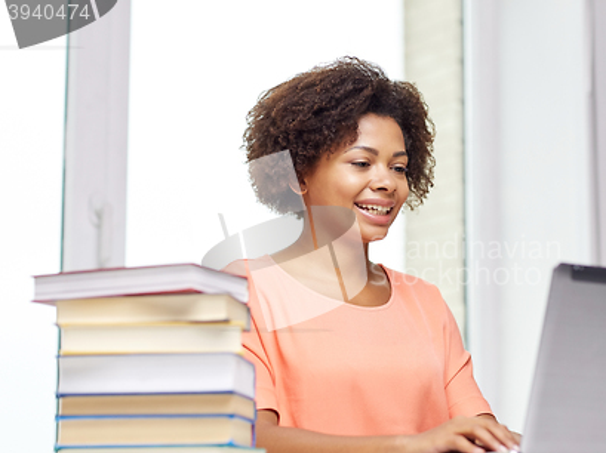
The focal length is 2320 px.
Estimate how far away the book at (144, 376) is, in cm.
261.7
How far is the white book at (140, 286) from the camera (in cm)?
265.3
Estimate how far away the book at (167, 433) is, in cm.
261.1
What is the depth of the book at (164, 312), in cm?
265.1
